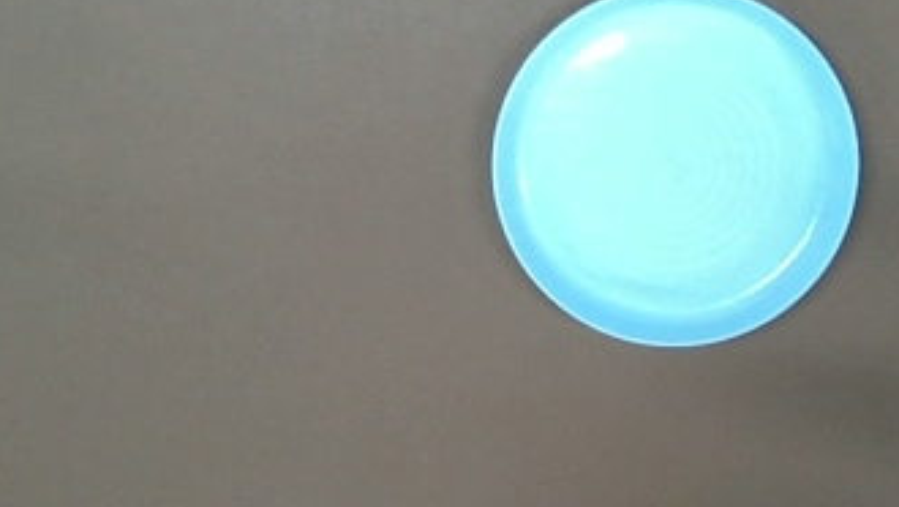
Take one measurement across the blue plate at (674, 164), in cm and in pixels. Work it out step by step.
True size: about 18.7 cm
Edges: (491, 166), (859, 166)
Size in pixels = 859 - 491 = 368 px
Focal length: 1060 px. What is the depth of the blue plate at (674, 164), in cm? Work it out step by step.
Depth = focal length * true size / size in pixels = 1060 * 18.7 / 368 = 53.9 cm
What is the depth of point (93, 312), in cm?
61.5
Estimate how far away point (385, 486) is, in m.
0.61
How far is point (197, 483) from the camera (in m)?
0.62
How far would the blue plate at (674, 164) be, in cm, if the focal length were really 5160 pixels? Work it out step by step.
Depth = focal length * true size / size in pixels = 5160 * 18.7 / 368 = 262.2 cm
